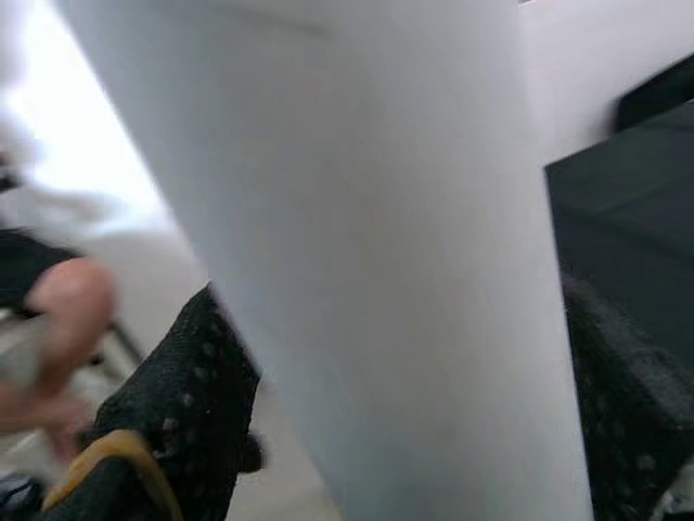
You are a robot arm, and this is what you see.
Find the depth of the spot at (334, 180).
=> about 4.6 cm
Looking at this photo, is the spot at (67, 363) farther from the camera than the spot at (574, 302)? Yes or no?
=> yes
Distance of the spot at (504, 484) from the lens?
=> about 5.8 cm
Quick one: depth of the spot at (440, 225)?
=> about 5.0 cm
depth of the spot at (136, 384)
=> about 6.0 cm
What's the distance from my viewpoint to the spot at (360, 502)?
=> about 6.2 cm
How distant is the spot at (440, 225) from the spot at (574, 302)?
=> about 3.4 cm
